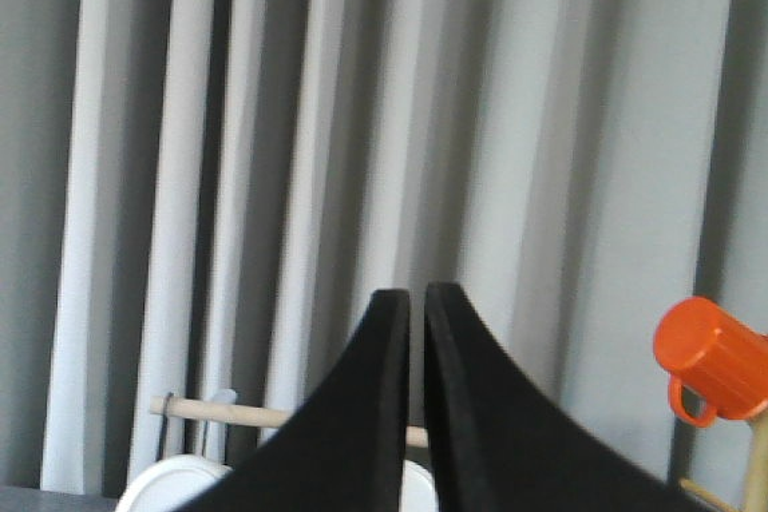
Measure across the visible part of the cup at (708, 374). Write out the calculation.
Real span ≈ 8.6 cm
Edges: (682, 419), (739, 322)
Span in pixels = √((739 - 682)² + (419 - 322)²) = 113 px
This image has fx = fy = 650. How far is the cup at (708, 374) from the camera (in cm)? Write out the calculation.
Depth = focal length · real span / span in pixels = 650 · 8.6 / 113 = 49.5 cm
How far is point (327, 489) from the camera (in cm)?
6.0
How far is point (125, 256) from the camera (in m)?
0.643
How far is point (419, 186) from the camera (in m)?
0.644
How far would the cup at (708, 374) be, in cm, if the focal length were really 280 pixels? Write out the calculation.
Depth = focal length · real span / span in pixels = 280 · 8.6 / 113 = 21.3 cm
